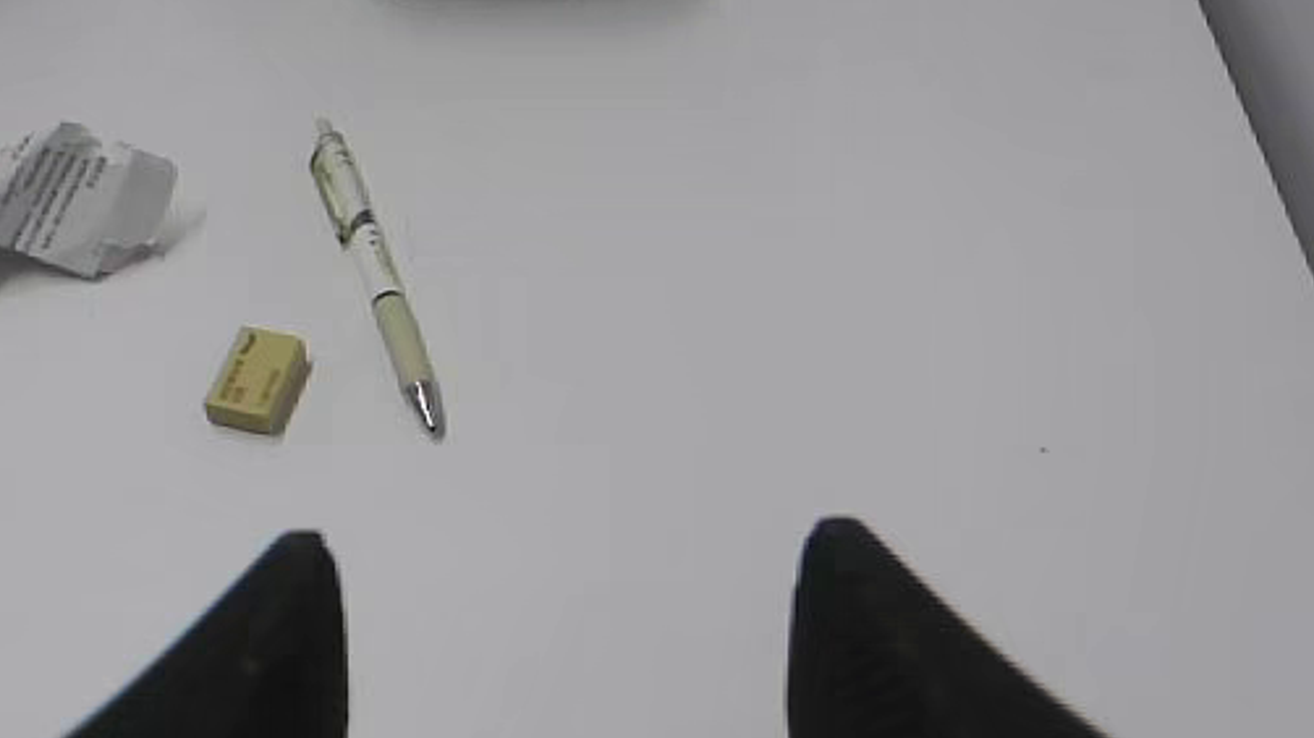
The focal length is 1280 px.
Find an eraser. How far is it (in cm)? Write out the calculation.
Pixel: (255, 396)
Opposite edges: (237, 428), (284, 335)
Apparent span = sqrt((284 - 237)^2 + (428 - 335)^2) = 104 px
Real span: about 3.4 cm
Distance from the camera = focal length * real span / apparent span = 1280 * 3.4 / 104 = 41.8 cm
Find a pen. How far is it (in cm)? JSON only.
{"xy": [336, 174], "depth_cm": 46.2}
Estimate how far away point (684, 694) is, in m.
0.356
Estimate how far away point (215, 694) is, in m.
0.088
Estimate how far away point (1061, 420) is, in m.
0.421
